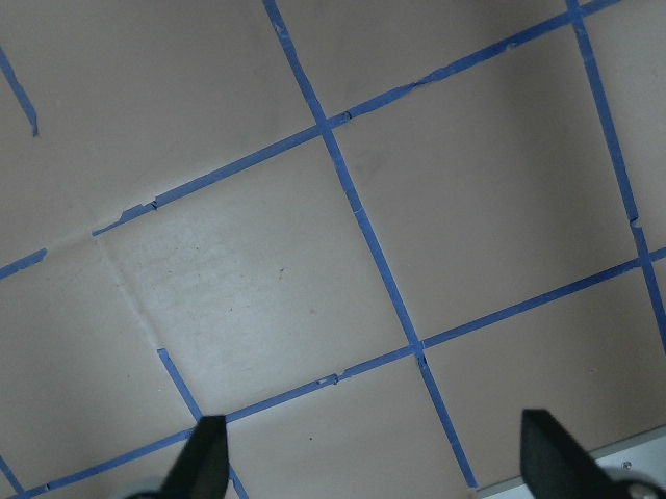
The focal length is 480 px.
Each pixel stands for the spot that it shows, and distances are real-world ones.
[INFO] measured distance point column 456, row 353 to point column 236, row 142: 30.5 cm
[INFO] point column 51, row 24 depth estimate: 42.5 cm
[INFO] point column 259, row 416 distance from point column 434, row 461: 20.0 cm
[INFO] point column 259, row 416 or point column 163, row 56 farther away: point column 259, row 416
